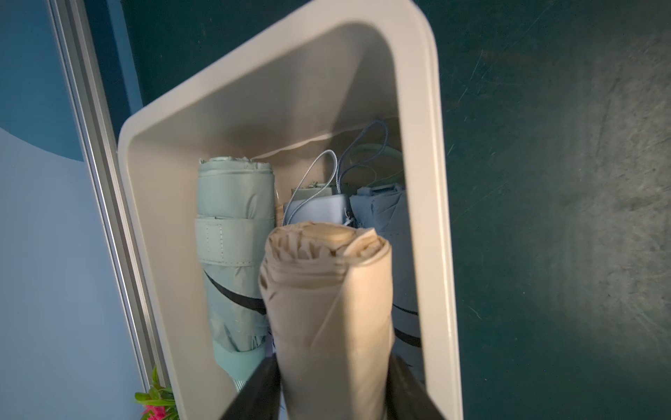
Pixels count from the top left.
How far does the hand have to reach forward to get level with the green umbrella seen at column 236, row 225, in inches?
About 3.0 inches along the axis.
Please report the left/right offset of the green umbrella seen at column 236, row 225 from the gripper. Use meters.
0.063 meters left or so.
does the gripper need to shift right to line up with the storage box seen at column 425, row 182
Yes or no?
Yes
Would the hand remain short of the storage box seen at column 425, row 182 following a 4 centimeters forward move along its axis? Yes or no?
No
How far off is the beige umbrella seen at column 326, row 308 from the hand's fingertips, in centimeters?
About 3.7 centimeters.
